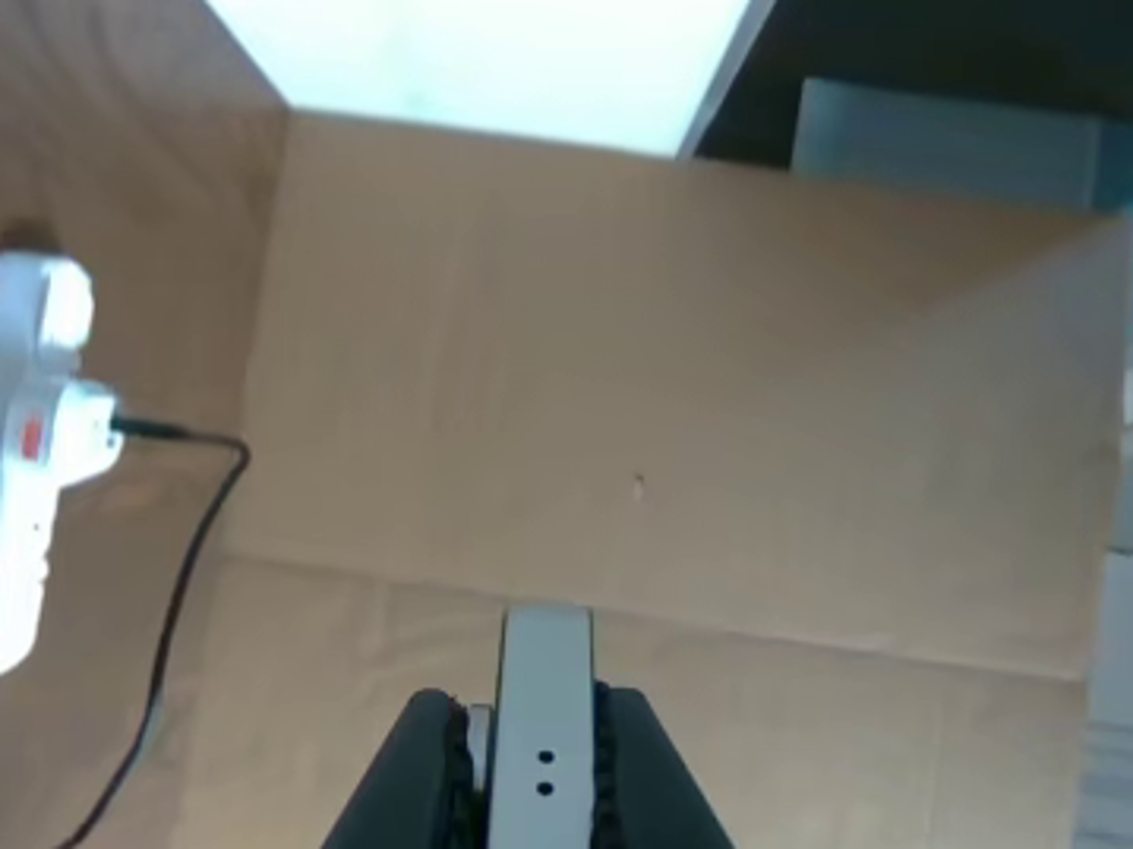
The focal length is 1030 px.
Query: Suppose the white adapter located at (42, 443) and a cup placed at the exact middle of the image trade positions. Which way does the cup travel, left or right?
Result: Left.
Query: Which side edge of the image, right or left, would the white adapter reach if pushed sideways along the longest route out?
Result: Right.
